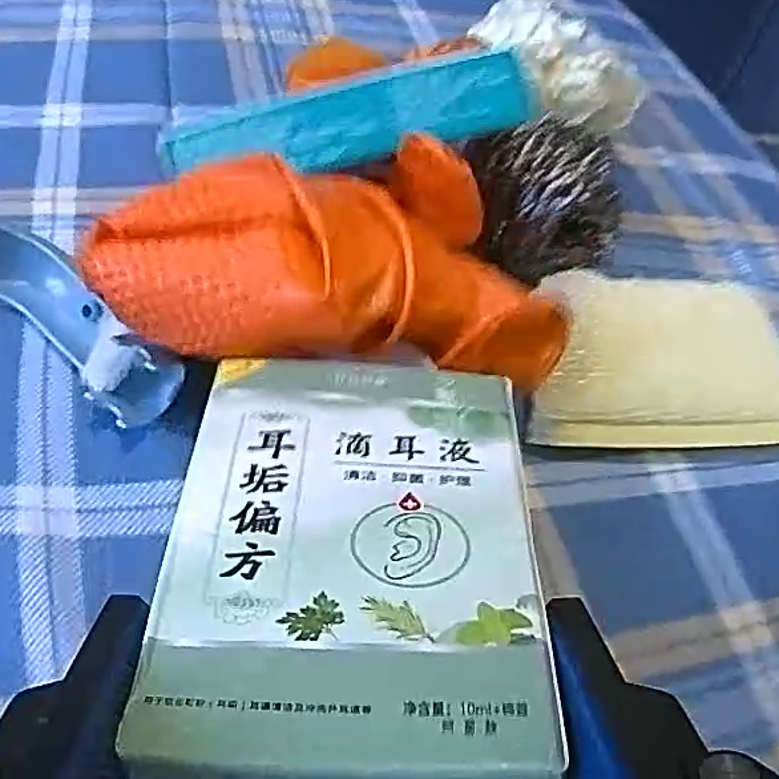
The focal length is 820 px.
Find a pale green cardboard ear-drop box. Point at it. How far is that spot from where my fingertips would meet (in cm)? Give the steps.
Where the fingertips would meet: pixel (351, 614), depth ≈ 13.1 cm
Pale green cardboard ear-drop box: pixel (344, 658), depth ≈ 10.2 cm
Ahead = object depth - fingertip depth = 10.2 - 13.1 = -2.9 cm
Right of the fingertips ≈ -0.1 cm
Down from the fingertips ≈ -0.1 cm
Distance = sqrt(ahead^2 + right^2 + down^2) = sqrt((-2.9)^2 + (-0.1)^2 + (-0.1)^2) = 2.9 cm
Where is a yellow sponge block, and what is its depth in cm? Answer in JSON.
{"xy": [662, 364], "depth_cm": 20.3}
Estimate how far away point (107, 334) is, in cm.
16.9
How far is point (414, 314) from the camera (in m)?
0.16
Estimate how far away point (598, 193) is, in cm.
22.4
